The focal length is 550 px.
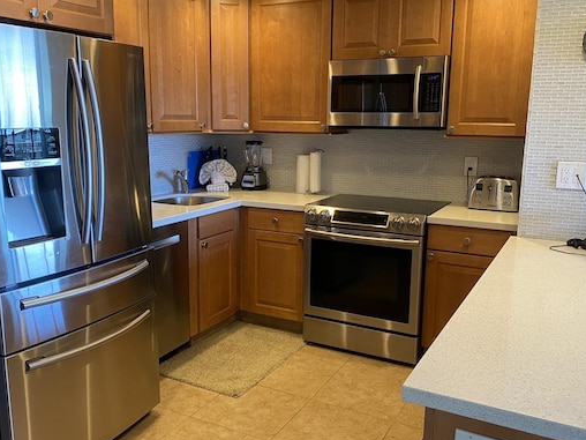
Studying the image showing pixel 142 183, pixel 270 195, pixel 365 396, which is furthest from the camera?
pixel 270 195

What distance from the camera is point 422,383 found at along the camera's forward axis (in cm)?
111

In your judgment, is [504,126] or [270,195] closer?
[504,126]

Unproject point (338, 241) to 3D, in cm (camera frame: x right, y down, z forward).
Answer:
(27, 13, 321)

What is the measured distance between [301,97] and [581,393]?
2.70 metres

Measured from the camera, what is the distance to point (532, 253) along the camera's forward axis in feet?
7.10

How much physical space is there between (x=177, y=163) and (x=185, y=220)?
861 mm

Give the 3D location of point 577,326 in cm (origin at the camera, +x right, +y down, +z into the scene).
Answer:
(74, 28, 143)

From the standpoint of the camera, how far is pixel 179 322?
10.2 feet

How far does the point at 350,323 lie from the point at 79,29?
2143 millimetres

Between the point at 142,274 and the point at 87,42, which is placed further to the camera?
the point at 142,274

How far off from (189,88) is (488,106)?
175 cm

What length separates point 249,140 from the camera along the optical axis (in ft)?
13.4

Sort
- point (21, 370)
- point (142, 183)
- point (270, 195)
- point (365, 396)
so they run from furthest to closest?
point (270, 195) → point (365, 396) → point (142, 183) → point (21, 370)

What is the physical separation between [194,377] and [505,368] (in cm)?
212

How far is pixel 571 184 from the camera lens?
2.30 m

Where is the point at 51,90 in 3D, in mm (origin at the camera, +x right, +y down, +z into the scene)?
(-836, -447, 1879)

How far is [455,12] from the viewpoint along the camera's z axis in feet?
9.90

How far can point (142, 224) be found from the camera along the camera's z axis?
2.34 m

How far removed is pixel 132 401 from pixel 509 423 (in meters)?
1.82

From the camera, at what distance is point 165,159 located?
366 centimetres

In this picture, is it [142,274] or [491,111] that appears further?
[491,111]

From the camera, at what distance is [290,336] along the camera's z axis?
357 centimetres
